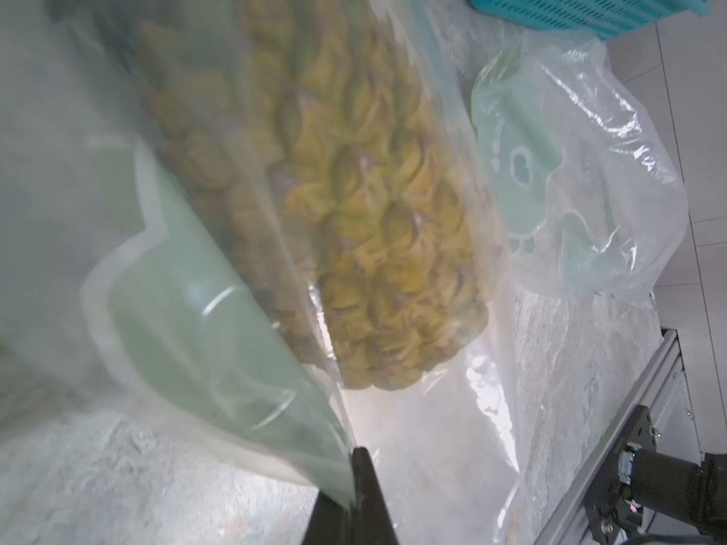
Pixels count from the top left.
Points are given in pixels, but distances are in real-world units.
The point at (699,481) lies at a distance from the point at (664,223) of about 11 in.
The range from the camera to the point at (664,223) is 10 in.
From where the picture was taken, the point at (82,348) is about 5 in away.
Between the point at (700,304) and the point at (45,67), the one that lies farther from the camera is the point at (700,304).
The estimated depth of the point at (699,481) from the camera is 13 in.
In camera coordinates, the point at (509,523) has a depth of 11 in.
The z-distance from the camera to the point at (76,344) is 5 in.
